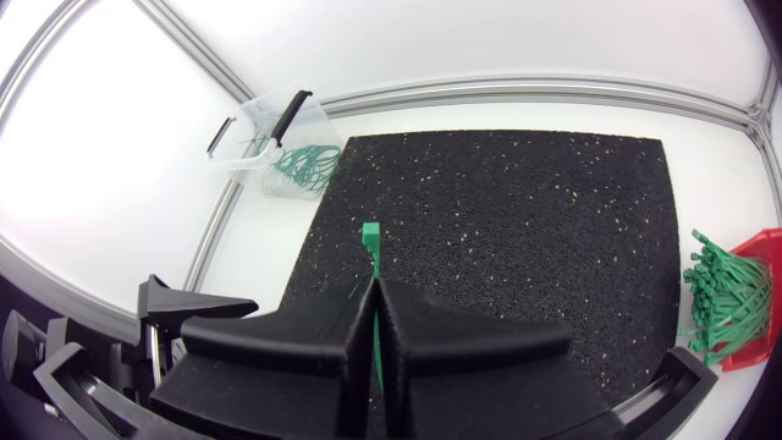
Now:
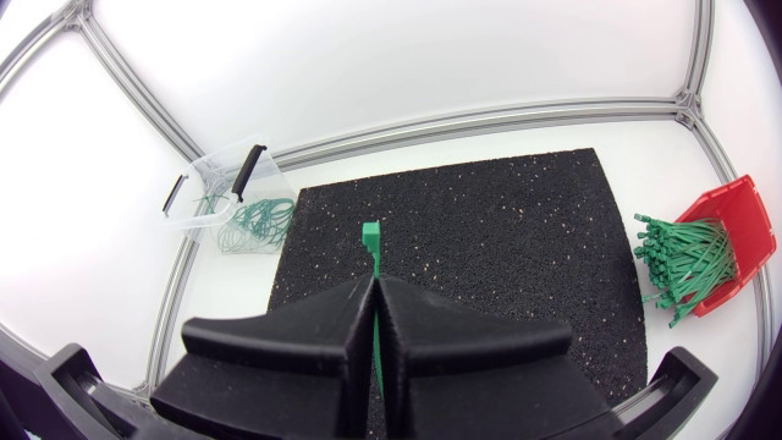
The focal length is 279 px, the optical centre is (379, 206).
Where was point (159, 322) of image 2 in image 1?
[196, 258]
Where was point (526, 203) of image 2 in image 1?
[581, 187]
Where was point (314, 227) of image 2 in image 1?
[357, 178]
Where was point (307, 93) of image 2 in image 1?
[361, 40]
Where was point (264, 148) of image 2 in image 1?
[309, 94]
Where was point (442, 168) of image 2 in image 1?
[498, 132]
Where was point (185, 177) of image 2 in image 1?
[232, 120]
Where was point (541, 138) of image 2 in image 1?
[608, 118]
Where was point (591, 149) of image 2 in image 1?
[659, 142]
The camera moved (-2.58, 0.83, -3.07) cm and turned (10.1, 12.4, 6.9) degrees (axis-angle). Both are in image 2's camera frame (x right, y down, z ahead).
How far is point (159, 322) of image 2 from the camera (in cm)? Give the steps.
Same point in image 1: (196, 258)
Lens distortion: too large to triangulate
Estimated depth ≈ 50.3 cm
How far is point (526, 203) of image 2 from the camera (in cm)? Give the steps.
Same point in image 1: (581, 187)
Lens distortion: too large to triangulate
Estimated depth ≈ 38.9 cm
